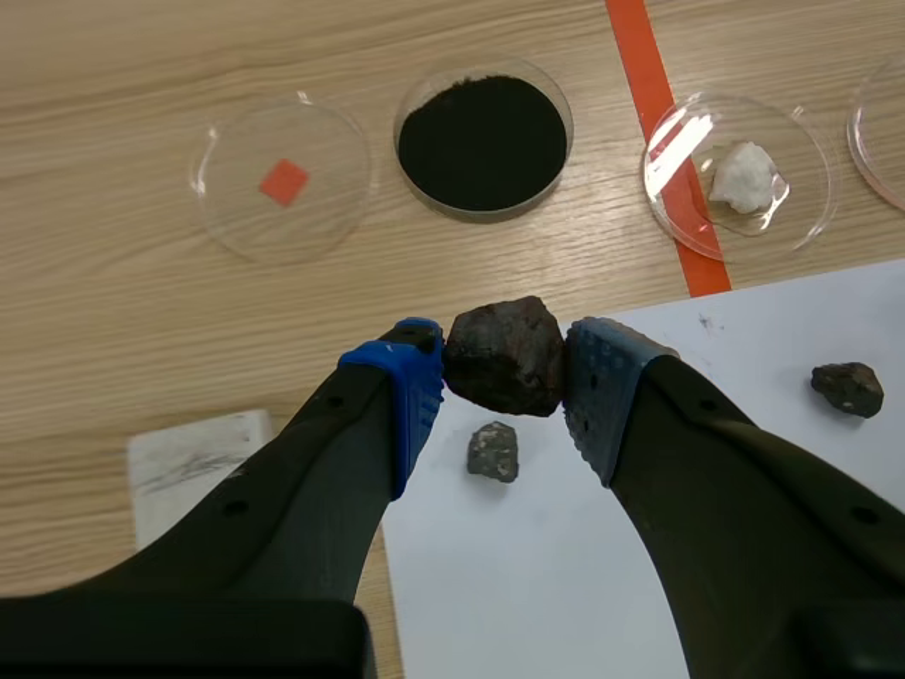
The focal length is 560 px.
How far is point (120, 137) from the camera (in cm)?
28.9
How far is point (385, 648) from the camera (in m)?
0.230
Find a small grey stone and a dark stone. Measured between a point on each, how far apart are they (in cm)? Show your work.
Small grey stone: at (495, 444), depth ≈ 23.0 cm
Dark stone: at (504, 352), depth ≈ 13.7 cm
Gap in the image plane ≈ 3.9 cm
Depth gap = 23.0 - 13.7 = 9.3 cm
Total distance = √(gap in the image plane² + depth gap²) = √(3.9² + 9.3²) = 10.1 cm
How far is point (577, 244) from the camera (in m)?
0.267
